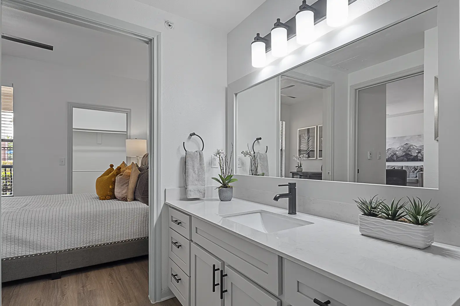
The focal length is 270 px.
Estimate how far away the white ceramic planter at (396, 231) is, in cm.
105.0
